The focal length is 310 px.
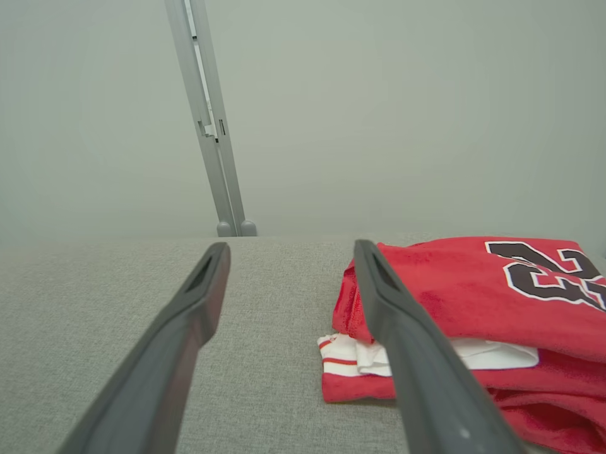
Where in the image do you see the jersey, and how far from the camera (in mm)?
(483, 315), 220 mm

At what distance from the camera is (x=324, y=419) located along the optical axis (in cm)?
22.3

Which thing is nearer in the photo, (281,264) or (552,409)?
(552,409)

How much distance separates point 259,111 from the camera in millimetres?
698

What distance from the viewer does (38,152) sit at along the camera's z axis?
0.771 metres

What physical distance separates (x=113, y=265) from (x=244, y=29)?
0.526 m

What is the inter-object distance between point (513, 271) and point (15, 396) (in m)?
0.431

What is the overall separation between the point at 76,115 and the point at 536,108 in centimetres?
105.3

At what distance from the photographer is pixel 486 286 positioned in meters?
0.237

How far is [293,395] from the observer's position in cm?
23.9

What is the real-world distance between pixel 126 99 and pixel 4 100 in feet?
1.129

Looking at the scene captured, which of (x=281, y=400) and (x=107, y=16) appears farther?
(x=107, y=16)

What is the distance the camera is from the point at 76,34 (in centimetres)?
63.8

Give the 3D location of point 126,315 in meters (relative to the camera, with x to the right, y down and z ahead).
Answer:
(-0.194, 0.098, 0.327)

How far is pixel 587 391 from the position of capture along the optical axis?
0.191 m

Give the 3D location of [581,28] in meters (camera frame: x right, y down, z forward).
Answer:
(0.530, -0.378, 0.594)

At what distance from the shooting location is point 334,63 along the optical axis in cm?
64.7

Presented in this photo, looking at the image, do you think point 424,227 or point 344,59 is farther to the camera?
point 424,227
